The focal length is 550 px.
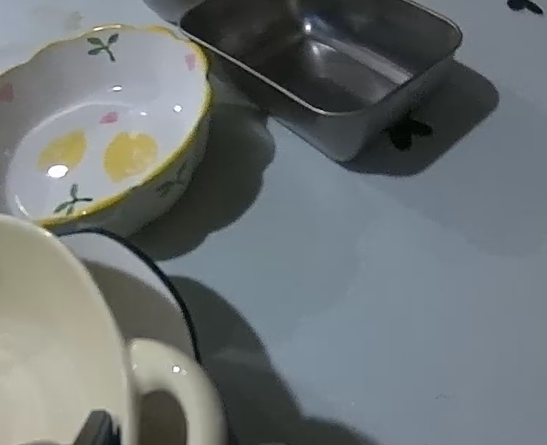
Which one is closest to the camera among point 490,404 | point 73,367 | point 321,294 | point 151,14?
point 73,367

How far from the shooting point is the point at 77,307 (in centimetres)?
16.9

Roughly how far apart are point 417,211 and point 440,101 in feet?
0.28

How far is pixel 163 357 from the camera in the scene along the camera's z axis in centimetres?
13.5

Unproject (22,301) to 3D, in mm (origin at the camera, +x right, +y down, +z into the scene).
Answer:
(-91, 28, 183)

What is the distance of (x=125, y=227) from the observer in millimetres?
260

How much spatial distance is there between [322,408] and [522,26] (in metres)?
0.31

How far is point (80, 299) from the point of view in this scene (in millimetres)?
164

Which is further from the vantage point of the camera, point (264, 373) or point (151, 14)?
point (151, 14)

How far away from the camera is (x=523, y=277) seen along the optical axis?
24.1cm

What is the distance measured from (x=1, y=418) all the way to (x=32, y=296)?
0.05m

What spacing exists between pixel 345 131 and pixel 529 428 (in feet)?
0.53

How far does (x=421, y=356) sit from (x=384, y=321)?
23mm

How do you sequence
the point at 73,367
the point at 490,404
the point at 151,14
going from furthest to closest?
the point at 151,14 > the point at 490,404 > the point at 73,367

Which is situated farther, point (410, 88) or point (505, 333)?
point (410, 88)

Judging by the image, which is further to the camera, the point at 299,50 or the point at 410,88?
the point at 299,50

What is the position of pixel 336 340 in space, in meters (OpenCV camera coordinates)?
(0.028, 0.050, 0.232)

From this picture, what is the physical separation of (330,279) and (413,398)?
66 mm

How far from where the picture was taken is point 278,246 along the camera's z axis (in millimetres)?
264

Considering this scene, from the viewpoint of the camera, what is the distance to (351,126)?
264 millimetres

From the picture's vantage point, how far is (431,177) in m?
0.28

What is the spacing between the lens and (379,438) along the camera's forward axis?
0.20 metres

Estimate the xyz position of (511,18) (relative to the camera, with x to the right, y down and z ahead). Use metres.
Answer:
(0.182, -0.154, 0.361)
